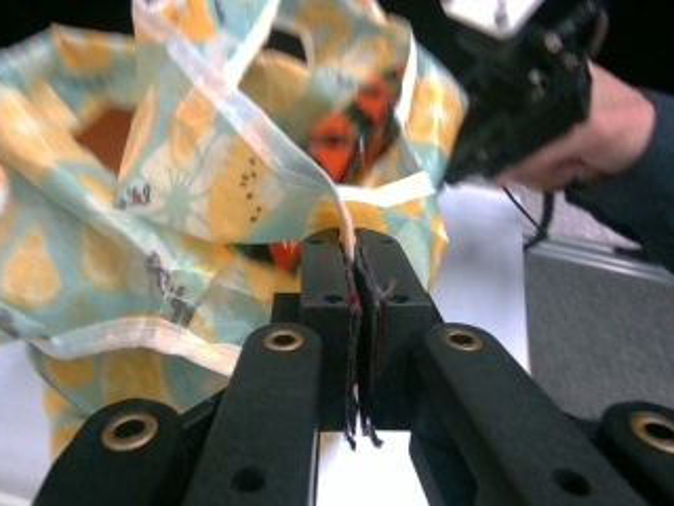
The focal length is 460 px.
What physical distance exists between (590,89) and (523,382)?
0.869 feet

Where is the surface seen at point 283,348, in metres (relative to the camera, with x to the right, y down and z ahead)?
(-0.008, 0.015, 0.070)

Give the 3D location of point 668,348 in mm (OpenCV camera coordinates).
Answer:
(739, 215, 1073)

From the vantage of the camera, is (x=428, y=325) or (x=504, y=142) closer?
(x=428, y=325)

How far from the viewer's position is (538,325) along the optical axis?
109.4 centimetres

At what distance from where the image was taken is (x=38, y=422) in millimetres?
282

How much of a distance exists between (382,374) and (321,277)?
0.070 feet

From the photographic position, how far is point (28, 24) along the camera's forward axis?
116.0 cm

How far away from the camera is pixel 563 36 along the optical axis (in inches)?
10.16

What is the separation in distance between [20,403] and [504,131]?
1.169 feet

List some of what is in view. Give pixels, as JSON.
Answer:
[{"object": "bag", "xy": [173, 190]}]

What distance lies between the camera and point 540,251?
1250mm

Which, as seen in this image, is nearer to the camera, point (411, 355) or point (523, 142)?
point (411, 355)

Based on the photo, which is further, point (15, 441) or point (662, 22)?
point (662, 22)

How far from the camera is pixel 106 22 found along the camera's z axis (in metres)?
1.24

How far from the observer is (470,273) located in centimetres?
39.9

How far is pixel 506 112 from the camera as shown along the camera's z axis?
0.28m

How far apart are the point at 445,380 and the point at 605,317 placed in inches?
48.31
